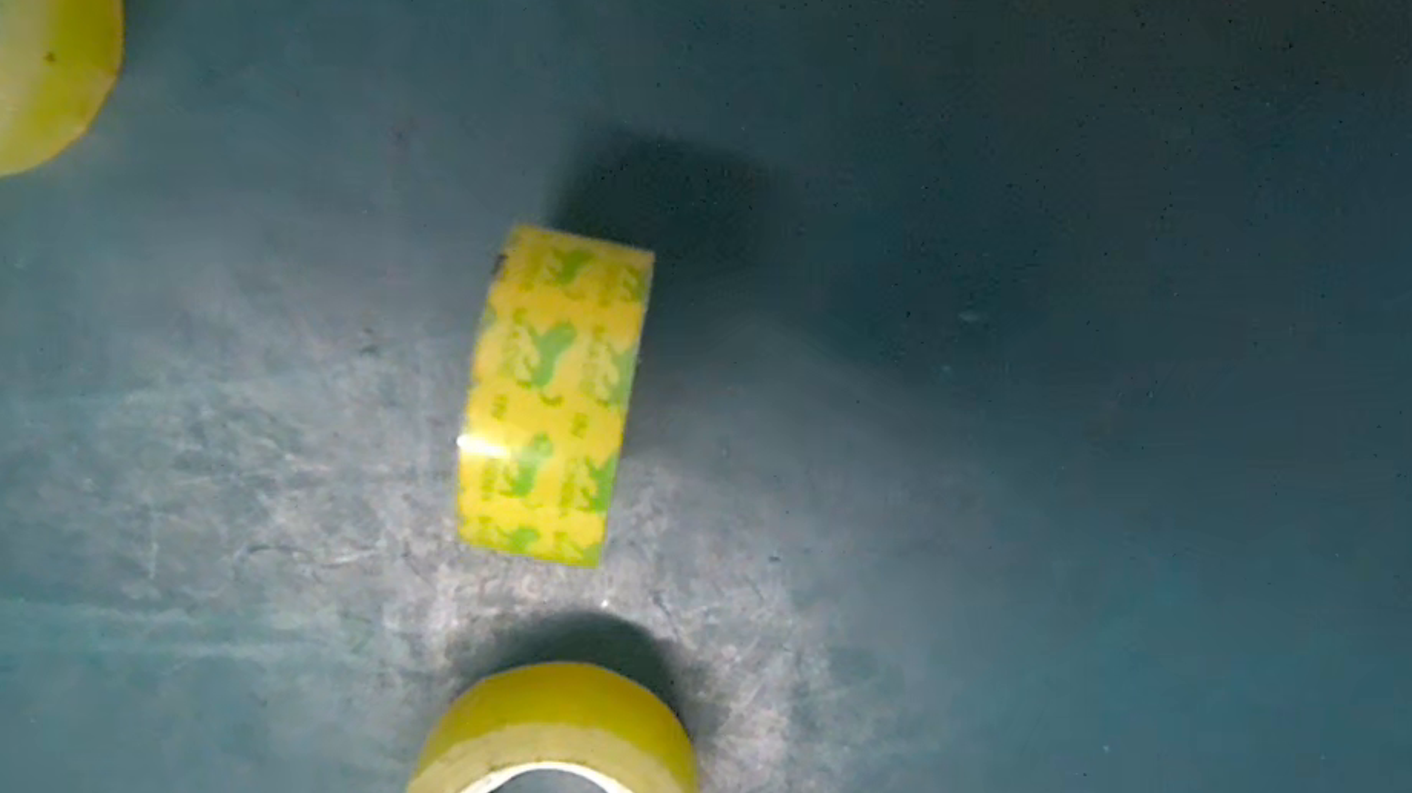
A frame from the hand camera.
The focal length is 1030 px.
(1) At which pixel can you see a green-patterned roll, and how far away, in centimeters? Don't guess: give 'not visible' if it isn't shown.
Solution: <553, 390>, 12.5 cm
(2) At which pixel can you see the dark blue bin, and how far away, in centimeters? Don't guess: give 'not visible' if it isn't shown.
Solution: not visible
